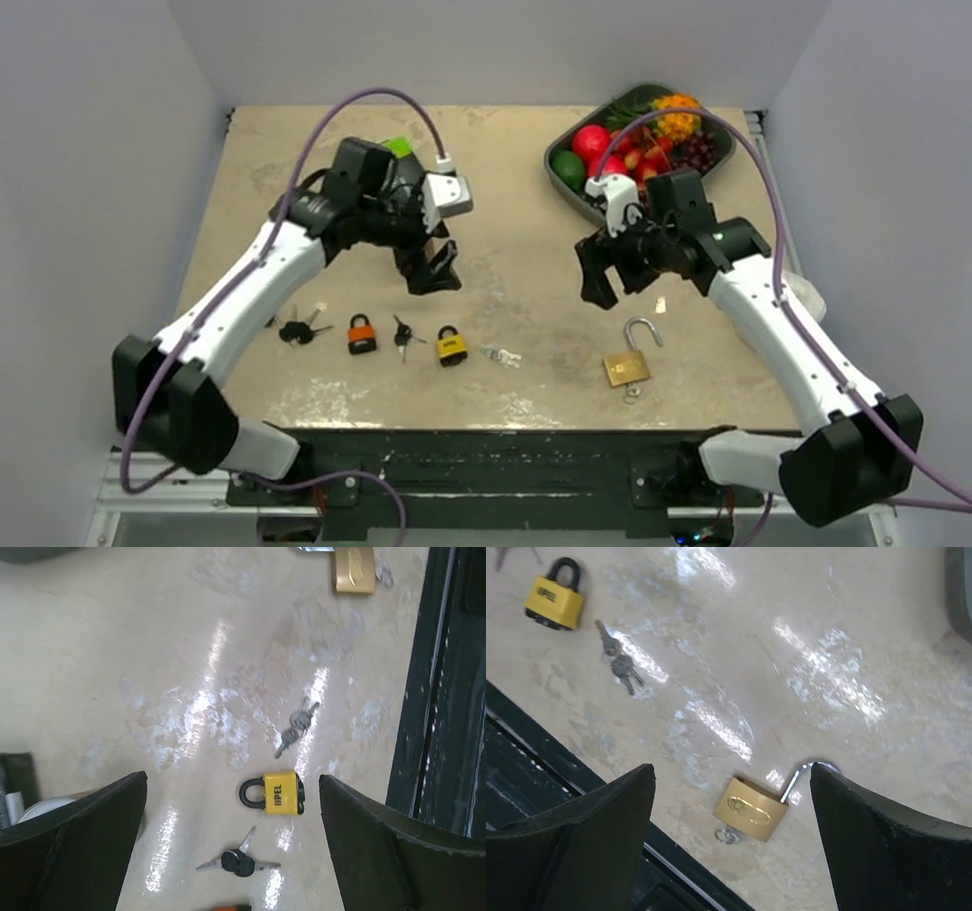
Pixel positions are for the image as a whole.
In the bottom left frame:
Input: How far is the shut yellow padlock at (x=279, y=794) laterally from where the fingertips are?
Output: 4.2 centimetres to the right
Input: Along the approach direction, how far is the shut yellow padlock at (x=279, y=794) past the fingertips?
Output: 7.9 centimetres
